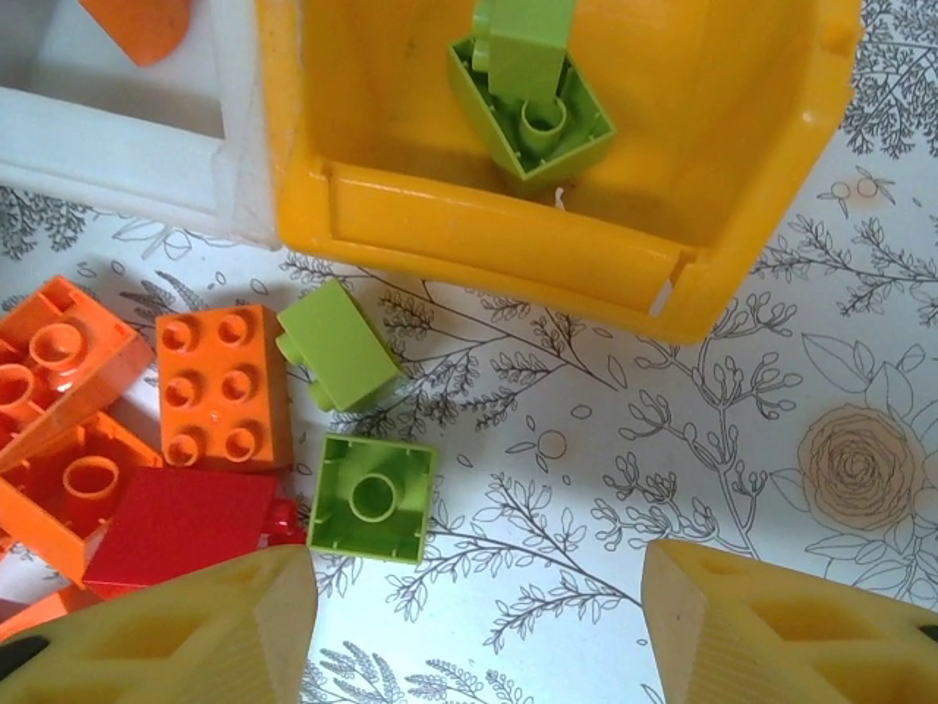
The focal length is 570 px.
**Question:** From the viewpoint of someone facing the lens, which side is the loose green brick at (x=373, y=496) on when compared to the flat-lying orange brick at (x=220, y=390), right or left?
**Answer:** Left

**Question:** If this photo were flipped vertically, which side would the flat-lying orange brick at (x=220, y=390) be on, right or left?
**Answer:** Left

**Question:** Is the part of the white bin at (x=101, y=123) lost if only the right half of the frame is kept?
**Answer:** Yes

